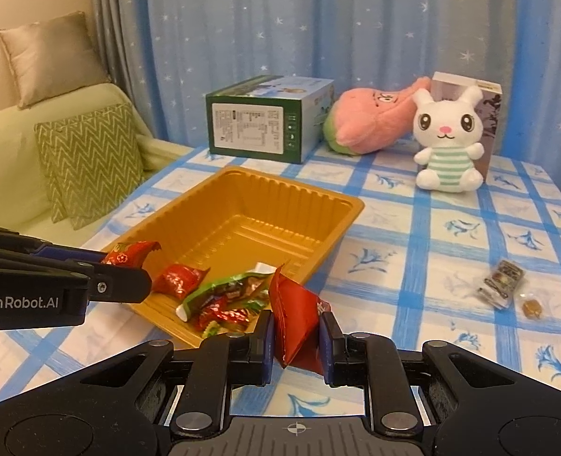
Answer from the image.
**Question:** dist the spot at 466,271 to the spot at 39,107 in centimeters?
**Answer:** The Euclidean distance from the spot at 466,271 to the spot at 39,107 measures 144.6cm.

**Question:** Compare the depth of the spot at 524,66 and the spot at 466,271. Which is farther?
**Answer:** Of the two, the spot at 524,66 and the spot at 466,271, the farther is the spot at 524,66.

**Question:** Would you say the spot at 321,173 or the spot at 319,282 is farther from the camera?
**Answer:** Of the spot at 321,173 and the spot at 319,282, the more remote from the camera is the spot at 321,173.

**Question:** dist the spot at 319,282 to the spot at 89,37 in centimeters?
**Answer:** The spot at 89,37 lies at a distance from the spot at 319,282 of about 160.3cm.

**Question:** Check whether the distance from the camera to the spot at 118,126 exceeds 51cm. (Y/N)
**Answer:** Y

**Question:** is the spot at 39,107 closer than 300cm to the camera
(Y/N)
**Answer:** Y

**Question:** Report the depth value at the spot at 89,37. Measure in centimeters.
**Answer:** The spot at 89,37 sits 128.3cm from the camera.

